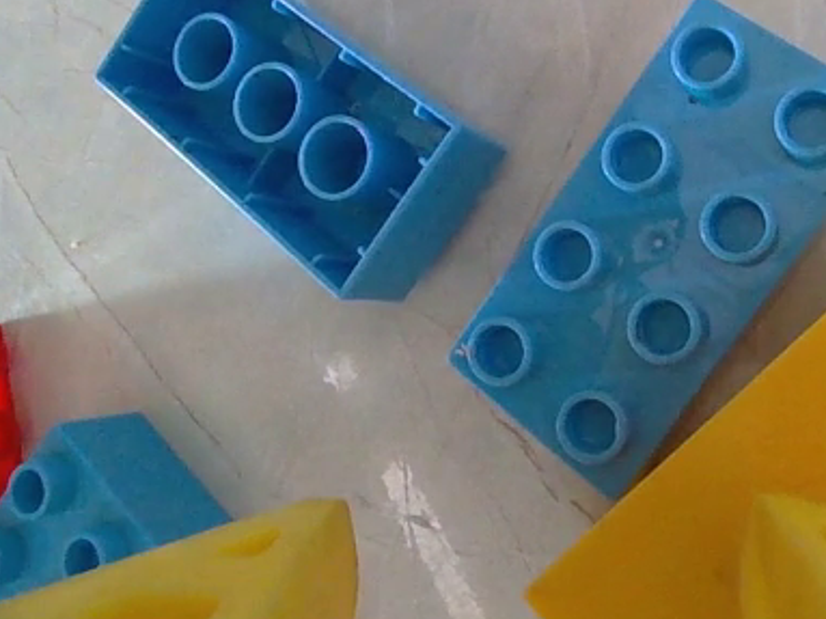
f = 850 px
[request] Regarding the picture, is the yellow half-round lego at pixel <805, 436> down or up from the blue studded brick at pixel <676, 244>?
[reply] down
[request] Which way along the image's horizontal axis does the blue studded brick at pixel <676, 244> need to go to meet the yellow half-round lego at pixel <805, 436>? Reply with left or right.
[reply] right
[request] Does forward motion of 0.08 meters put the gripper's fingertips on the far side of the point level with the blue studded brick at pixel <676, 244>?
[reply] yes
